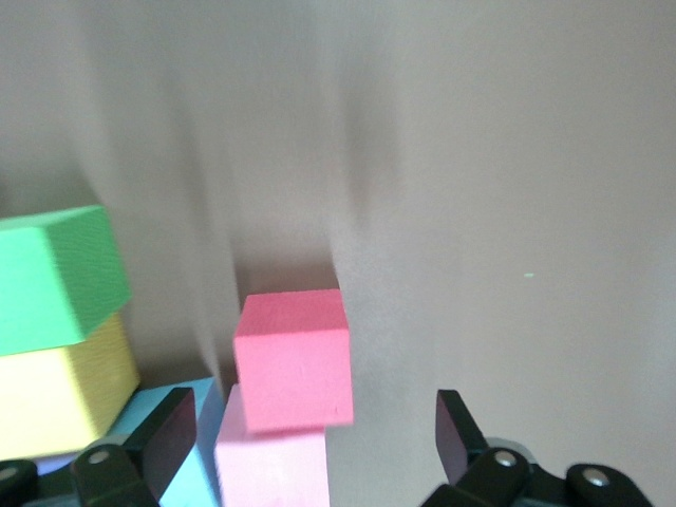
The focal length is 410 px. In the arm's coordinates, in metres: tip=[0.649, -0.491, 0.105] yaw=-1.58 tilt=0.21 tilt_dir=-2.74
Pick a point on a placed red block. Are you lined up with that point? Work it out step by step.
Placed red block: at (293, 360)
Where the gripper would land: (313, 367)
Gap right in the picture ≈ -0.009 m
Gap up in the picture ≈ 0.005 m
Picture right, in the arm's axes = (cos(yaw), sin(yaw)) = (cos(-1.58), sin(-1.58)) = (-0.009, -1.000)
Picture up, in the arm's axes = (-sin(yaw), cos(yaw)) = (1.000, -0.009)
Move = gap right * picture right + gap up * picture up = -0.009 * (-0.009, -1.000) + 0.005 * (1.000, -0.009) = (0.005, 0.009) m
Target = tip + move = (0.649, -0.491) + (0.005, 0.009) = (0.654, -0.482) m
Length of the move = sqrt(0.005^2 + 0.009^2) = 0.010 m
Lined up (within 0.02 m)? 0.010 < 0.02, so yes
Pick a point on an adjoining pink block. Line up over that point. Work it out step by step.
Adjoining pink block: at (273, 466)
Where the gripper would land: (313, 367)
Gap right in the picture ≈ -0.023 m
Gap up in the picture ≈ -0.059 m
Picture right, in the arm's axes = (cos(yaw), sin(yaw)) = (cos(-1.58), sin(-1.58)) = (-0.009, -1.000)
Picture up, in the arm's axes = (-sin(yaw), cos(yaw)) = (1.000, -0.009)
Move = gap right * picture right + gap up * picture up = -0.023 * (-0.009, -1.000) + (-0.059) * (1.000, -0.009) = (-0.059, 0.024) m
Target = tip + move = (0.649, -0.491) + (-0.059, 0.024) = (0.590, -0.467) m
Length of the move = sqrt((-0.059)^2 + 0.024^2) = 0.064 m
Lined up before moving (within 0.02 m)? 0.064 >= 0.02, so no
